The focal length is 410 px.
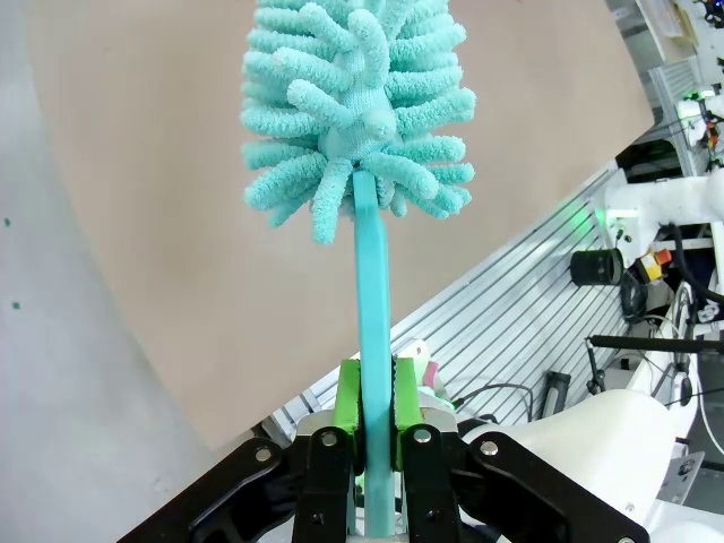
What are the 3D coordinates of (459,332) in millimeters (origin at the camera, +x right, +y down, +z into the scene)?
(161, 90, 665)

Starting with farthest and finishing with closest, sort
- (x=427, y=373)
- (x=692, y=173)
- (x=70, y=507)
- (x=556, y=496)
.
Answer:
(x=692, y=173) > (x=70, y=507) > (x=427, y=373) > (x=556, y=496)

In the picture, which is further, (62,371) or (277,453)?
(62,371)

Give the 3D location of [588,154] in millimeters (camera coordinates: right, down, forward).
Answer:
(406, -222, 639)

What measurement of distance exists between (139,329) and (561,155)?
2.072 feet

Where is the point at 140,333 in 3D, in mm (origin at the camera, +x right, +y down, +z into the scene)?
(-189, 47, 313)

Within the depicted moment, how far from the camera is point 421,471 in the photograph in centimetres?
9.4

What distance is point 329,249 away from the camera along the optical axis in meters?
0.400

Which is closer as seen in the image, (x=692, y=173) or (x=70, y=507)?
(x=70, y=507)

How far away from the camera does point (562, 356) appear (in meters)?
0.811

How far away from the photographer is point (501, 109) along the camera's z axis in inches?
20.65

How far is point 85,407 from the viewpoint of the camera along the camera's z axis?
1.008 meters

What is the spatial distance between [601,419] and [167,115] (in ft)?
1.528

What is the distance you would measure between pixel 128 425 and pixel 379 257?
4.223ft

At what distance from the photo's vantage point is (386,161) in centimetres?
12.0

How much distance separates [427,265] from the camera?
455mm

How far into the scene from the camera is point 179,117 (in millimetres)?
328

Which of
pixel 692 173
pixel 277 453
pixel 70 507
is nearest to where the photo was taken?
pixel 277 453

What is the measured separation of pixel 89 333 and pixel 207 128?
1.006 meters

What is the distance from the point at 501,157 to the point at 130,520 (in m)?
1.469

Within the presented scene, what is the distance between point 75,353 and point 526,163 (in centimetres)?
124.7

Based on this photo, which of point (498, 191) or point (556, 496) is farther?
point (498, 191)

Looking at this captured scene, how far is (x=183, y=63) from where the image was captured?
32.7cm
